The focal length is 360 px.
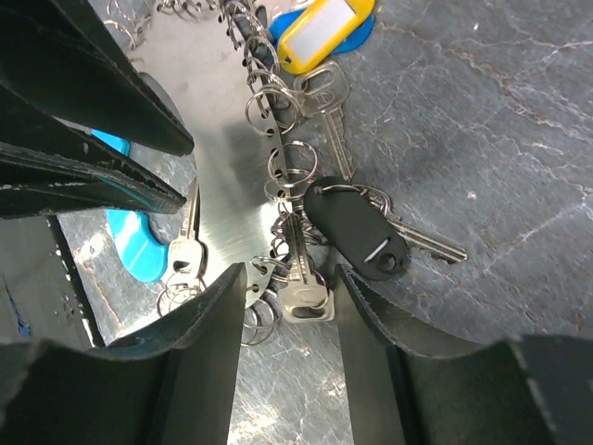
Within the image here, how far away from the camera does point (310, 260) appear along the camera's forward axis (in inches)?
6.20

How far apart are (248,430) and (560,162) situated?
0.574ft

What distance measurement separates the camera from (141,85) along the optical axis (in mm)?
129

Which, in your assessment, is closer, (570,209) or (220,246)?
(570,209)

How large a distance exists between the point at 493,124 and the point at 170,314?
0.126 m

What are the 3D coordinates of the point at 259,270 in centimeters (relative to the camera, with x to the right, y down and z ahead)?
(-1.6, 2.2, 17.0)

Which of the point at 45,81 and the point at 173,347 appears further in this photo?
the point at 45,81

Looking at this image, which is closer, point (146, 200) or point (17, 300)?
point (146, 200)

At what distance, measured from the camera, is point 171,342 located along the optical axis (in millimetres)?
76

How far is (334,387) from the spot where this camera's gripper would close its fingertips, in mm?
55

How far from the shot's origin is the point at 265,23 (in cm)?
17.3

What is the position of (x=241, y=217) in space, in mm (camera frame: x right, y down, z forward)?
(-26, -3, 178)

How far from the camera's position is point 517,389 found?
34mm

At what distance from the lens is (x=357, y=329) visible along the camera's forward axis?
9.7cm

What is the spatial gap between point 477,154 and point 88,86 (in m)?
0.142

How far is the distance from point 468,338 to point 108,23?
0.258 m

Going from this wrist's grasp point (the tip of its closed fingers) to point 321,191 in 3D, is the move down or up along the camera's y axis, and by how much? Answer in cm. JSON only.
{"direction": "up", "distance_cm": 3.4}

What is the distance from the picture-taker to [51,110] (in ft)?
0.455

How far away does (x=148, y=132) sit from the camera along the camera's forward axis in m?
0.148

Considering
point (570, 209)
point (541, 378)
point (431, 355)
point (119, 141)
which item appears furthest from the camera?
point (119, 141)

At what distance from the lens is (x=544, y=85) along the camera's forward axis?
125 millimetres

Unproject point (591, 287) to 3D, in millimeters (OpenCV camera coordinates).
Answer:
(98, 21, 119)

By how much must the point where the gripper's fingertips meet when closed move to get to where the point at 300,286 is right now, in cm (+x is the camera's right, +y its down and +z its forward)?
(0.4, 0.6, 0.5)

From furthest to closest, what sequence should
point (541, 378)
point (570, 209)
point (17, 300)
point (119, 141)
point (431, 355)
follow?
point (17, 300)
point (119, 141)
point (570, 209)
point (431, 355)
point (541, 378)

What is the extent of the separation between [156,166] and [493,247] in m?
0.172

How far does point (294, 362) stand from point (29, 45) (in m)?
0.153

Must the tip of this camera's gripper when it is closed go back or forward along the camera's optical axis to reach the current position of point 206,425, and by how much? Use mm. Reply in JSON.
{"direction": "back", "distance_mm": 69}
